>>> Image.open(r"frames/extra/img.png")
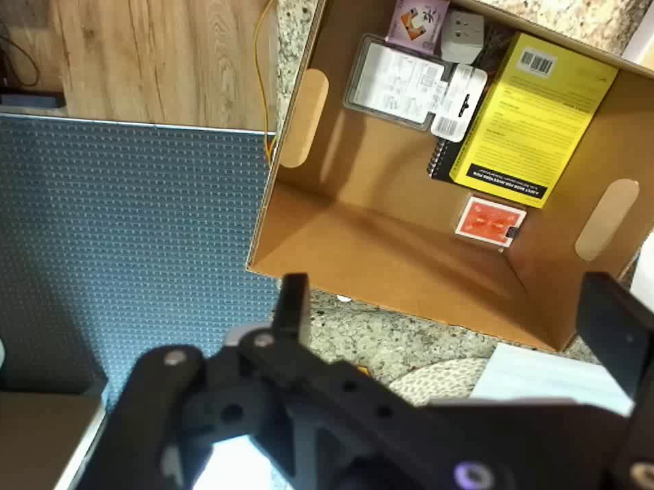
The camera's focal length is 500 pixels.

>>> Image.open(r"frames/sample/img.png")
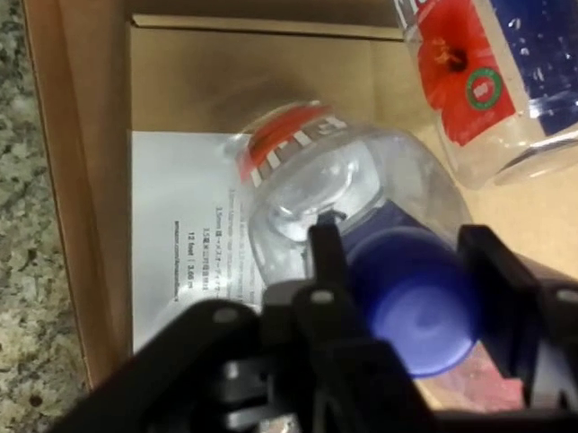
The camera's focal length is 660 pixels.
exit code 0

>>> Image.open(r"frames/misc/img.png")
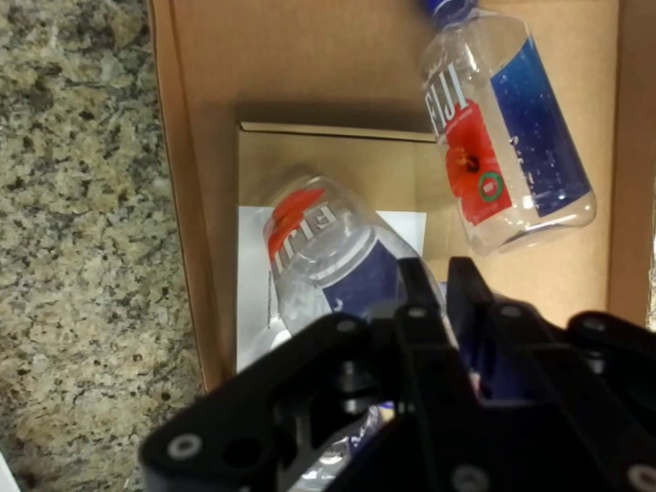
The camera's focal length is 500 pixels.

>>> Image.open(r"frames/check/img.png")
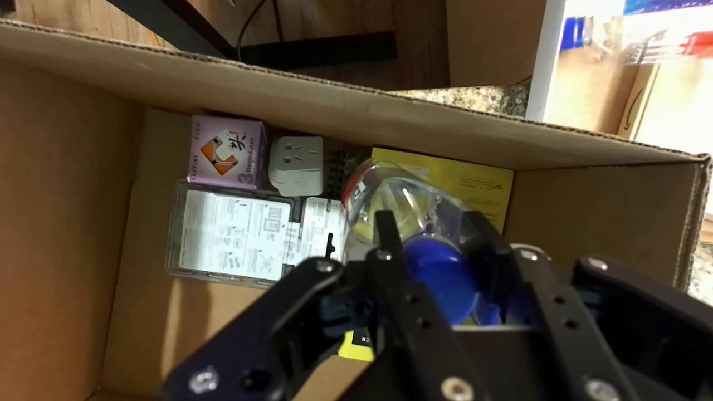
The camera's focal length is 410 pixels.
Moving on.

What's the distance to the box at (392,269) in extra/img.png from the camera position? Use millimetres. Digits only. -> 629
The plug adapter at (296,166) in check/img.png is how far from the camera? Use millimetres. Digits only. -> 376
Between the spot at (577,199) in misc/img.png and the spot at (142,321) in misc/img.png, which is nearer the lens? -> spot at (577,199) in misc/img.png
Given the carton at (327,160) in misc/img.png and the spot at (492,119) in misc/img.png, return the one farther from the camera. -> carton at (327,160) in misc/img.png
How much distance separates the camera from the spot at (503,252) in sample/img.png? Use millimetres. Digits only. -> 149
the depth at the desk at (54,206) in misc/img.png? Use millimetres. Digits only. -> 342
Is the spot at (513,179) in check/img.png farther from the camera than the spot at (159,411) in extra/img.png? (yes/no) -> yes
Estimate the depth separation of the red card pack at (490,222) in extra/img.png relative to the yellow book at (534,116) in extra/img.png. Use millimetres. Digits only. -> 104
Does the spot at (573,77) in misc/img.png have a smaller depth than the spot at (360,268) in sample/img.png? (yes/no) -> no
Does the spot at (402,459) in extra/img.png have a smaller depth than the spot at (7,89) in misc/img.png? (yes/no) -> yes
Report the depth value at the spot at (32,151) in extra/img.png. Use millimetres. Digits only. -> 1635
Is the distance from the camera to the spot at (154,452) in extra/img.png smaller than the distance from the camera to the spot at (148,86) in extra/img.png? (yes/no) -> yes
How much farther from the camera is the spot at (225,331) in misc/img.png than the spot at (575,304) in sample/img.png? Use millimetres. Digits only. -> 239
